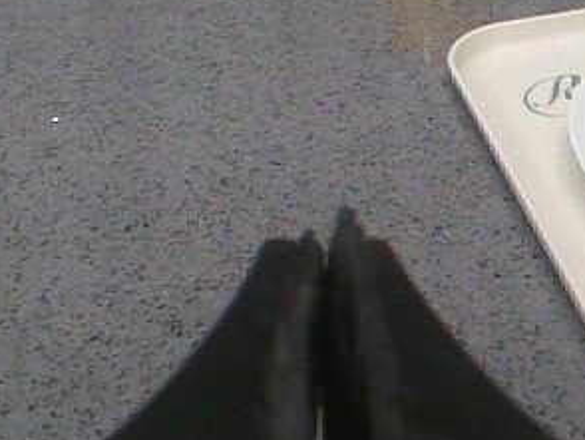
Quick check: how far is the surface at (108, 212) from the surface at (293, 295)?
319 mm.
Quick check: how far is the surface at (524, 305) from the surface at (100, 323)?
150 mm.
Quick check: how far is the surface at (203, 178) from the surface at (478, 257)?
126 mm.
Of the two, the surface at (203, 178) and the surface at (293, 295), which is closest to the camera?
The surface at (293, 295).
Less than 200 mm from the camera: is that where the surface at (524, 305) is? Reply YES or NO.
NO.
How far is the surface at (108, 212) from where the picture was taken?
412 mm.
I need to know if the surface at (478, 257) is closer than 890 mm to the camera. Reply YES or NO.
YES.
